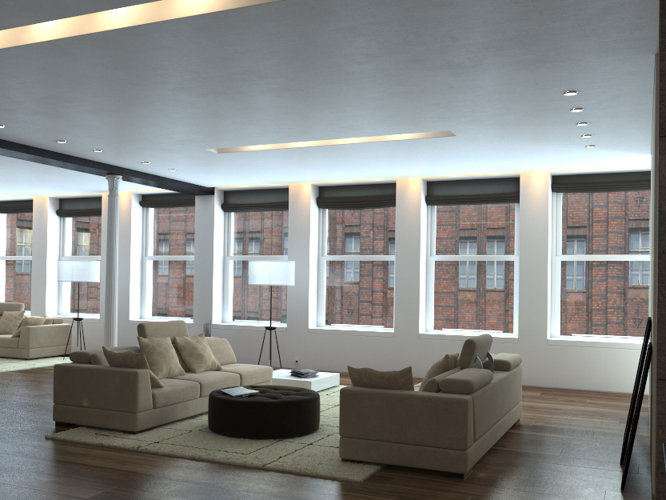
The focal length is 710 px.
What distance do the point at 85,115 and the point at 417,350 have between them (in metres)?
5.95

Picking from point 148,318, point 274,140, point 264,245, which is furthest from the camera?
point 148,318

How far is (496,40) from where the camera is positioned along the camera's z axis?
4683mm

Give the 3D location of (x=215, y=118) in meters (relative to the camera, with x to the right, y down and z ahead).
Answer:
(-1.15, -1.29, 6.95)

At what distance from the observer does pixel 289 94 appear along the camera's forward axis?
6067mm

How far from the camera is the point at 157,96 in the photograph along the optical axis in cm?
617

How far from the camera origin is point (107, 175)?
33.1 feet

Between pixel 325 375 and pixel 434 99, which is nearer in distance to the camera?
pixel 434 99

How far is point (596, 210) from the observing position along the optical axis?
33.1 feet

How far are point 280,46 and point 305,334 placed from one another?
7108mm

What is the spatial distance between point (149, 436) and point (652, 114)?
541 centimetres

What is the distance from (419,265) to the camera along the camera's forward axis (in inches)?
421

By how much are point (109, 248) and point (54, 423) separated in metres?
3.73

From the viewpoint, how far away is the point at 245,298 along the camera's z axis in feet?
40.2

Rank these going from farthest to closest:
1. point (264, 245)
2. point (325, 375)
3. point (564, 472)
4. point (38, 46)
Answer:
point (264, 245), point (325, 375), point (564, 472), point (38, 46)

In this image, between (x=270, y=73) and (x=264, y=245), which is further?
(x=264, y=245)

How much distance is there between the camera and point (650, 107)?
637 centimetres

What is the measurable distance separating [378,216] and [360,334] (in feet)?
6.25

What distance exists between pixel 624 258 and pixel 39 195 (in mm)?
10388

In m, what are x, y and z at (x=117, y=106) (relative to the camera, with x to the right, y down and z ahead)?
(-1.98, -1.32, 6.52)

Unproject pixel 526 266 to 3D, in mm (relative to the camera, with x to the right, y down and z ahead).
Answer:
(2728, 239, 10064)

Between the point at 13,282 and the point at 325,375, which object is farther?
the point at 13,282

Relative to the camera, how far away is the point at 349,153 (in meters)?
8.72
